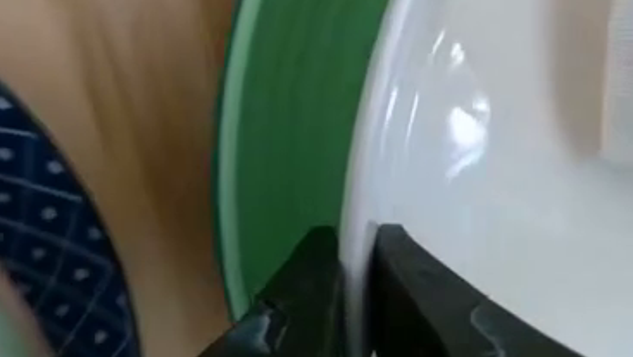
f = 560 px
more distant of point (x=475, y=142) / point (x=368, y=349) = point (x=475, y=142)
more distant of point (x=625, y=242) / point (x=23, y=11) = point (x=625, y=242)
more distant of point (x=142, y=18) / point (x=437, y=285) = point (x=142, y=18)
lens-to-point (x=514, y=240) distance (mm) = 142
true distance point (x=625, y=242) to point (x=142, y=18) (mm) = 145
